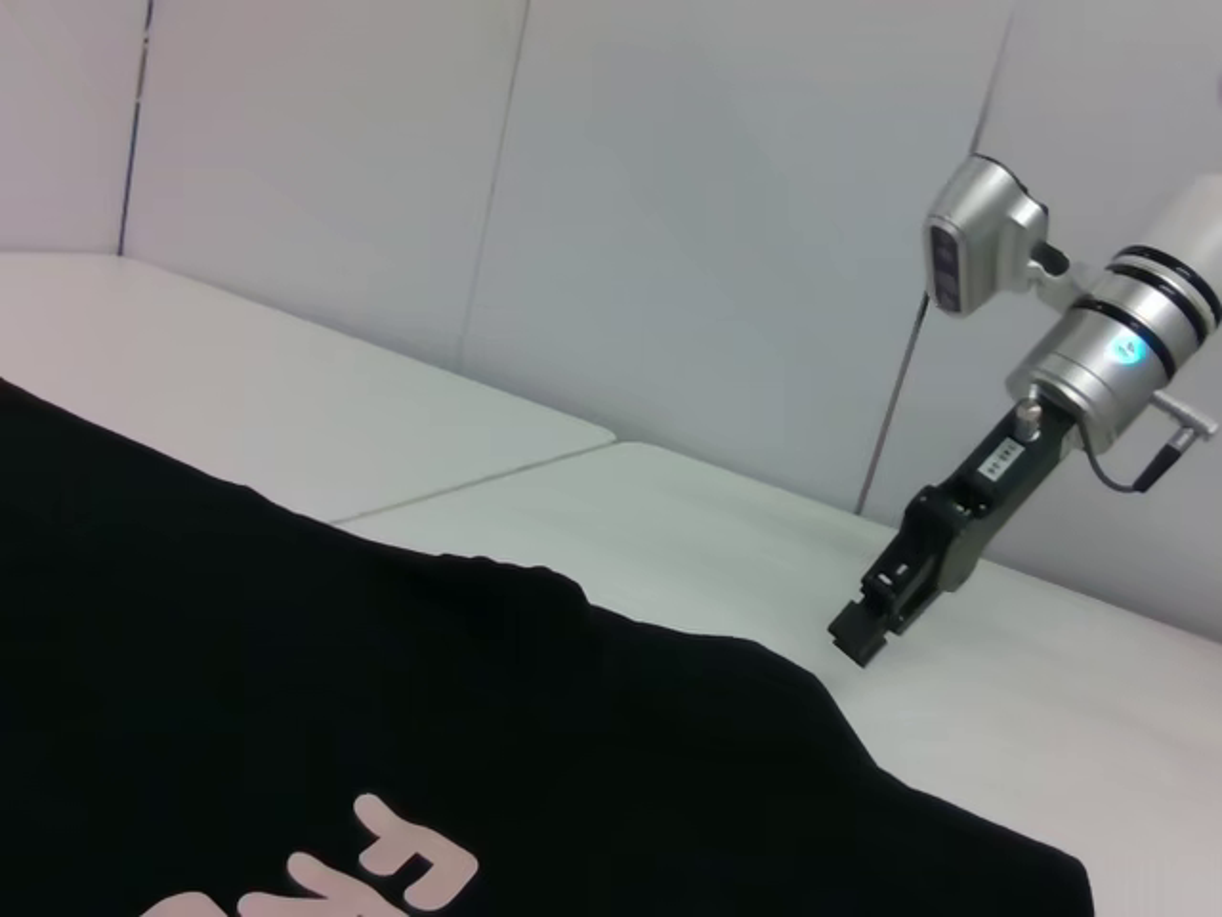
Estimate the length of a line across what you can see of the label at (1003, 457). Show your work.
Physical size ≈ 2.2 cm
Edges: (987, 476), (1017, 441)
Apparent size = √((1017 - 987)² + (476 - 441)²) = 46 px
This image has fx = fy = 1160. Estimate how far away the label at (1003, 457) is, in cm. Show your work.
Distance = focal length · physical size / apparent size = 1160 · 2.2 / 46 = 55.5 cm
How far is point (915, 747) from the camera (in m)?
0.53
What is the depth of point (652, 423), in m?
0.95
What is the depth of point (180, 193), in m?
1.09
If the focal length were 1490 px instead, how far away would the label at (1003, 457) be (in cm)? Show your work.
Distance = focal length · physical size / apparent size = 1490 · 2.2 / 46 = 71.3 cm
